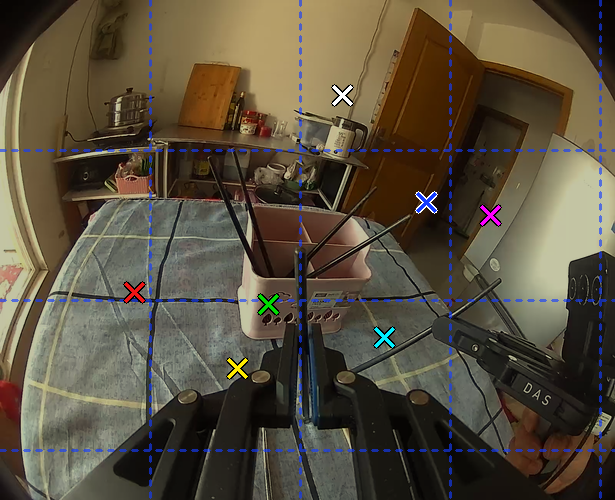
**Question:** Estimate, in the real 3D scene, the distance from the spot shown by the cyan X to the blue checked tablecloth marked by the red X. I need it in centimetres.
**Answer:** 39.0 cm.

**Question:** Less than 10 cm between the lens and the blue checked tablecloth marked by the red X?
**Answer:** No.

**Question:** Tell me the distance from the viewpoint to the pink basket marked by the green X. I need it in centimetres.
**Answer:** 26.3 cm.

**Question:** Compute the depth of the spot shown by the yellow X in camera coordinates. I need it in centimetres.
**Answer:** 25.6 cm.

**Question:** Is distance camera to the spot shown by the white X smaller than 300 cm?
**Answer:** Yes.

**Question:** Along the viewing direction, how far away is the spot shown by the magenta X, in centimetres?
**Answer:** 207.3 cm.

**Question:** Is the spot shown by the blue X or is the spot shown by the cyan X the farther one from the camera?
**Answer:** The spot shown by the blue X.

